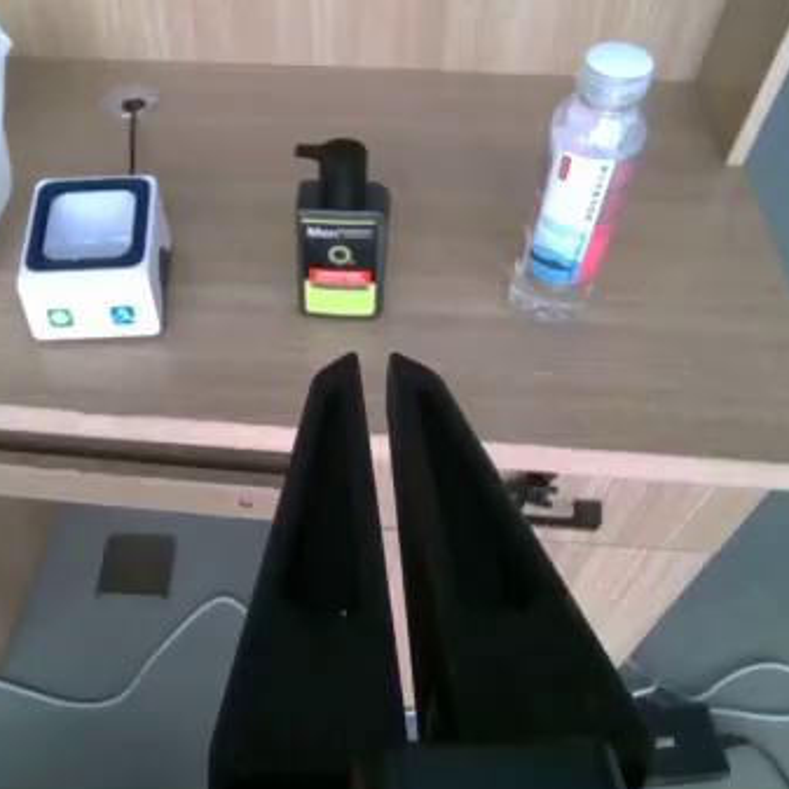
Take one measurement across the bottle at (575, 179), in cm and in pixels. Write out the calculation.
Actual size ≈ 4.7 cm
Edges: (548, 173), (621, 191)
Apparent size = √((621 − 548)² + (191 − 173)²) = 75 px
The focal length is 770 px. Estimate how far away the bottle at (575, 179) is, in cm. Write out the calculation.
Distance = focal length × actual size / apparent size = 770 × 4.7 / 75 = 48.3 cm
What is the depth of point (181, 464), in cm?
59.3
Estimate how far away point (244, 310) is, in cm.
59.4
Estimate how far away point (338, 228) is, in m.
0.519
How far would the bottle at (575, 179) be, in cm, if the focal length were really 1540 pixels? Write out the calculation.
Distance = focal length × actual size / apparent size = 1540 × 4.7 / 75 = 96.5 cm
